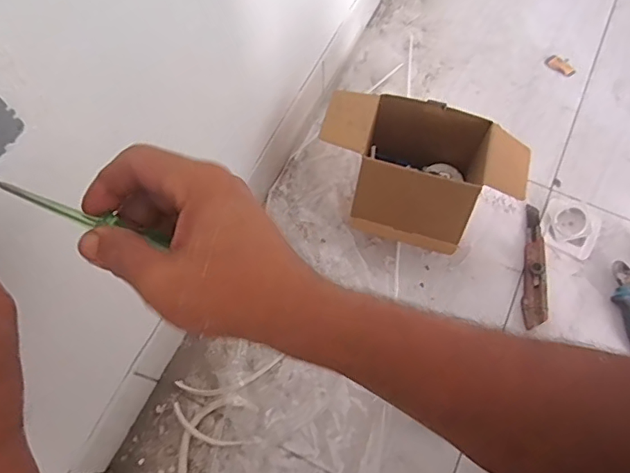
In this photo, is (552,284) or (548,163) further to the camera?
(548,163)

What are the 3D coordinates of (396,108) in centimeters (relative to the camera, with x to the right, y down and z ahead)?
(10.6, -16.5, 64.1)

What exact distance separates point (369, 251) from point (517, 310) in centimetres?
21.7

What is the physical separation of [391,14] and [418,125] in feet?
1.12

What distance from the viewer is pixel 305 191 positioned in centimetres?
75.2

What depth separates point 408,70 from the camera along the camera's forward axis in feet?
2.73

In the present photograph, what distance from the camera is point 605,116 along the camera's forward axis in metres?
0.80

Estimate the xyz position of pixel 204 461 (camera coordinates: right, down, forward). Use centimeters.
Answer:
(-13.5, 27.4, 61.2)

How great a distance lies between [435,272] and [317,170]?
236 mm

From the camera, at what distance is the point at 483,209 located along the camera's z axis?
0.74 m

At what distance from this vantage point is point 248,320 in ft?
0.76

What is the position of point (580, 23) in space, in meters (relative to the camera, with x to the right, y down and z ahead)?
(0.472, -0.378, 0.876)

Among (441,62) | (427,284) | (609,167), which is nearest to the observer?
(427,284)

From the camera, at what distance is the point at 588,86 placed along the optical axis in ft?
2.68

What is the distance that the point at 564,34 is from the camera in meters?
0.87

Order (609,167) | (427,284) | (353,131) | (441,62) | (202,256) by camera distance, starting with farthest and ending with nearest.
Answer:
(441,62) → (609,167) → (427,284) → (353,131) → (202,256)

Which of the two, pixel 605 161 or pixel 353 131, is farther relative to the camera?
pixel 605 161

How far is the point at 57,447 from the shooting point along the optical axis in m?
0.53

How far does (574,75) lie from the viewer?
2.734 feet

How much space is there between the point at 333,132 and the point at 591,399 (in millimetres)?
429

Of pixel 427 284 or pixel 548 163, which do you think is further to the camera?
pixel 548 163

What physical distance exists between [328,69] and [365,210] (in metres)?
0.29

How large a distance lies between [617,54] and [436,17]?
0.31 m
